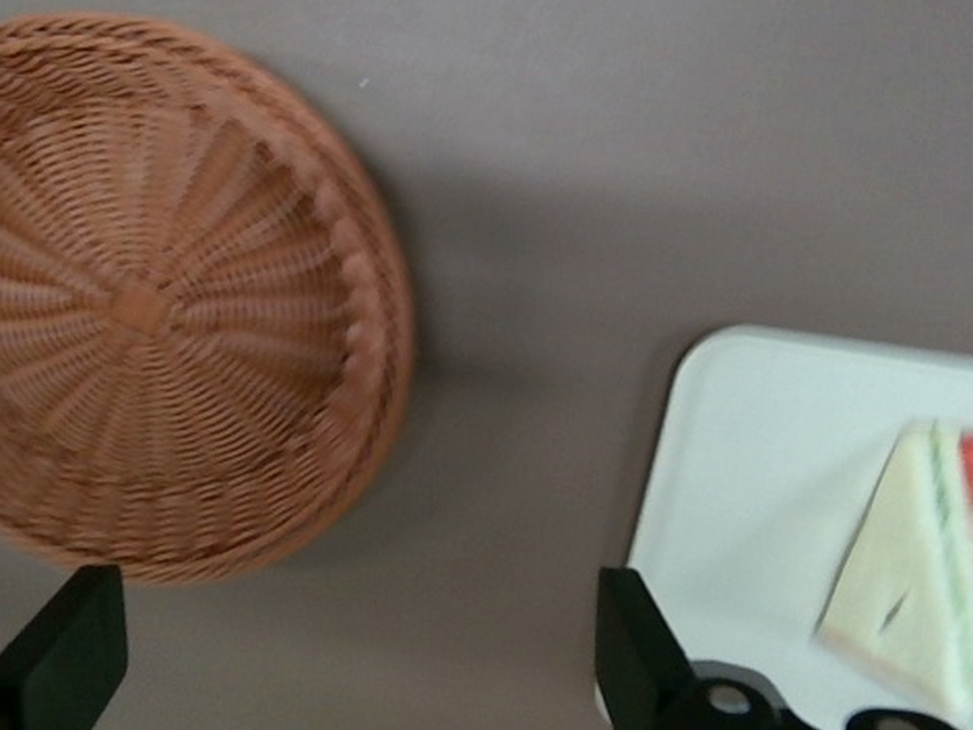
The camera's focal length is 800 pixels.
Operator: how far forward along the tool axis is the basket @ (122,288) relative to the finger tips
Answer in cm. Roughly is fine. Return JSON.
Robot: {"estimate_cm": 27}
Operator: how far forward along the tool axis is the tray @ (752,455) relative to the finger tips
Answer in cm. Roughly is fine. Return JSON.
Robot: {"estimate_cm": 28}
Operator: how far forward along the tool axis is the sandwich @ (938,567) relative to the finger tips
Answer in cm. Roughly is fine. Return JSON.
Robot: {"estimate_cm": 24}
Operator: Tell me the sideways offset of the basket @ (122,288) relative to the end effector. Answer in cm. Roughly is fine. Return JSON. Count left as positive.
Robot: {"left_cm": 15}
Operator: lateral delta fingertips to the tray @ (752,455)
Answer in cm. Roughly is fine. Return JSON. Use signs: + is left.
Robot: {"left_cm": -20}
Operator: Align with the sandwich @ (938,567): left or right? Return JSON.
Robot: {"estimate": "right"}
